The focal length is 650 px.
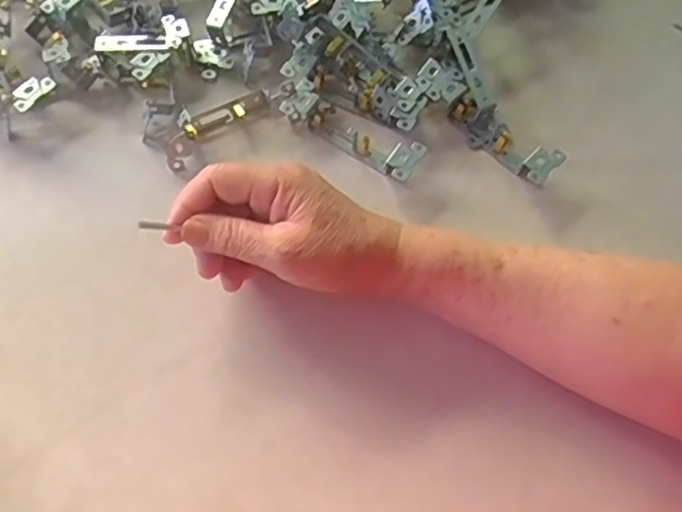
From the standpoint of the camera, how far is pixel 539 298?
0.38m

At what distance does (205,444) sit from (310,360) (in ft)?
0.27

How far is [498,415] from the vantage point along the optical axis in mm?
413

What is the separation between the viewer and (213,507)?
0.38 m

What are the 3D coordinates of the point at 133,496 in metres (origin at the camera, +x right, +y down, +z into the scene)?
(-0.123, 0.142, 0.381)

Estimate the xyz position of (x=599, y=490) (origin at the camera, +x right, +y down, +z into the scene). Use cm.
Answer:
(15.7, 14.3, 40.1)

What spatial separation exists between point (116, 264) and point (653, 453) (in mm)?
363

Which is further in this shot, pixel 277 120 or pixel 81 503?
pixel 277 120

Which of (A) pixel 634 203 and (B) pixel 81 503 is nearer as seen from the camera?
(B) pixel 81 503

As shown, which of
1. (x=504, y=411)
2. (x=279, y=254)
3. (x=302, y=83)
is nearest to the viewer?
(x=279, y=254)

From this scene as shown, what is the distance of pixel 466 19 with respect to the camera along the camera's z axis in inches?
19.51

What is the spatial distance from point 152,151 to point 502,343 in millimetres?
278

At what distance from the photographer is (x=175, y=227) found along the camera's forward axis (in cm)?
38.2

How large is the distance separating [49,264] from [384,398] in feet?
0.80

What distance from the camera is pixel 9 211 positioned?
1.476 feet

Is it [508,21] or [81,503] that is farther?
[508,21]

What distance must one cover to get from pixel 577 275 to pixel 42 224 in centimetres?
35.3

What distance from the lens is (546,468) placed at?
1.326 feet

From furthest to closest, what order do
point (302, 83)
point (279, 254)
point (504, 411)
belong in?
point (302, 83) → point (504, 411) → point (279, 254)

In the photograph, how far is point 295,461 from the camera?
0.39 meters

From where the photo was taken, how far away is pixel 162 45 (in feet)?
1.57

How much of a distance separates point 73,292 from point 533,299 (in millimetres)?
294

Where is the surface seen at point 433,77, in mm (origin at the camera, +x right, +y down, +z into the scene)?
(67, -131, 480)
